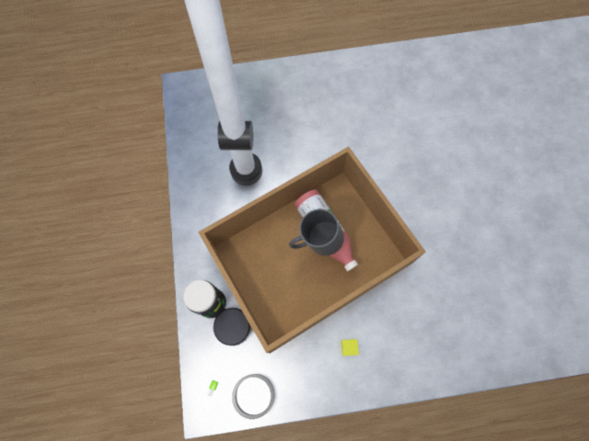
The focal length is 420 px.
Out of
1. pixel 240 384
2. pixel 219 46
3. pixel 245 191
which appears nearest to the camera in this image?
pixel 219 46

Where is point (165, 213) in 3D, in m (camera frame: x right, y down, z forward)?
(-0.557, -0.030, 1.817)

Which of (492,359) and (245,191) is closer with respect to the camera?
(492,359)

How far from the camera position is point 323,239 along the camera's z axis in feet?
3.19

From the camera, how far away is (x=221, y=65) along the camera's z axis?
702mm

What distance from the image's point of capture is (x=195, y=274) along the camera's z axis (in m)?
1.02

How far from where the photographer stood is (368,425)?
1545 millimetres

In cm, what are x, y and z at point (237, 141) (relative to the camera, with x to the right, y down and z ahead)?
(-12.1, -16.8, 90.1)

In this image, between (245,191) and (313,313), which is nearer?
(313,313)

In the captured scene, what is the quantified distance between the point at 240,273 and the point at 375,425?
921 millimetres

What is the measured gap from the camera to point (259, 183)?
3.594 feet

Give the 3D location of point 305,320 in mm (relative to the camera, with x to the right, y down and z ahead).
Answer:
(25, 233, 983)

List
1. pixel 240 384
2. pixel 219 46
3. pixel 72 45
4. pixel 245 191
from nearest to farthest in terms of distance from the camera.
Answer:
pixel 219 46
pixel 240 384
pixel 245 191
pixel 72 45

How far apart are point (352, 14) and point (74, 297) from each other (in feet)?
6.08

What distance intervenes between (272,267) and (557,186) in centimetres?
75.4

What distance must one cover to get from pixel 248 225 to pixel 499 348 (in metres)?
0.65

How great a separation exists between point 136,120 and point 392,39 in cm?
129.5

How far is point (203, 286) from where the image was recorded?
88.0cm

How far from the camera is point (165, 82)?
1.20 m

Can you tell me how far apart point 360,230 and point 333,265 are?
0.11m

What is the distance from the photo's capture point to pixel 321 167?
983 mm

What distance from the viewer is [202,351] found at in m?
0.97

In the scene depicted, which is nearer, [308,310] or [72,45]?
[308,310]
